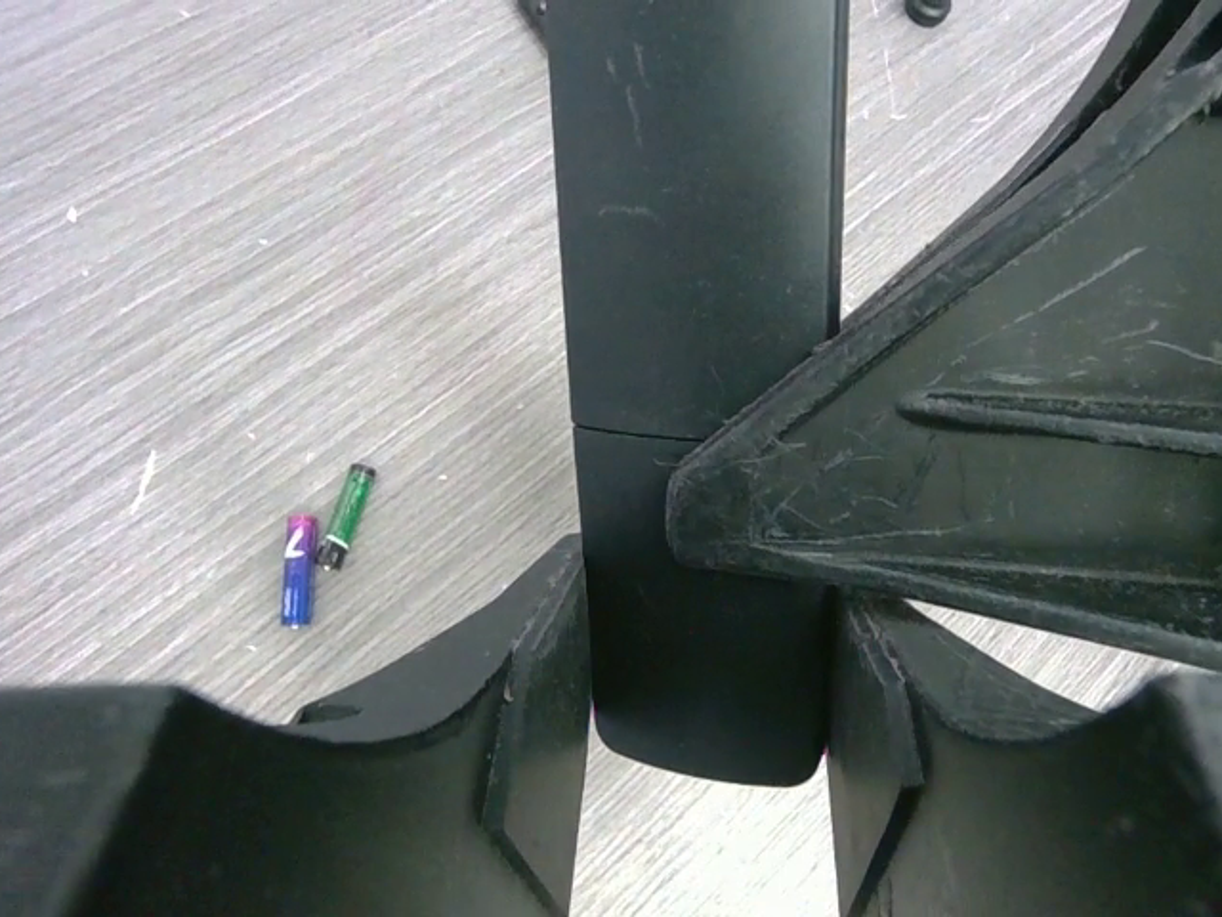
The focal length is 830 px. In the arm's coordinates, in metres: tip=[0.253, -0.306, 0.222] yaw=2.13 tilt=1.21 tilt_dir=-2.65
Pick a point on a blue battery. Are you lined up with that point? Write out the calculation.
Blue battery: at (300, 524)
Going straight down, the gripper lands at: (702, 562)
Gap right in the image ≈ -0.128 m
Gap up in the image ≈ 0.050 m
Image right, in the arm's axes = (cos(yaw), sin(yaw)) = (cos(2.13), sin(2.13)) = (-0.531, 0.848)
Image up, in the arm's axes = (-sin(yaw), cos(yaw)) = (-0.848, -0.531)
Move = gap right · image right + gap up · image up = -0.128 · (-0.531, 0.848) + 0.050 · (-0.848, -0.531) = (0.026, -0.135) m
New position = tip + move = (0.253, -0.306) + (0.026, -0.135) = (0.279, -0.441) m
Distance to move = √(0.026² + (-0.135)²) = 0.137 m
Lined up (within 0.02 m)? 0.137 ≥ 0.02, so no
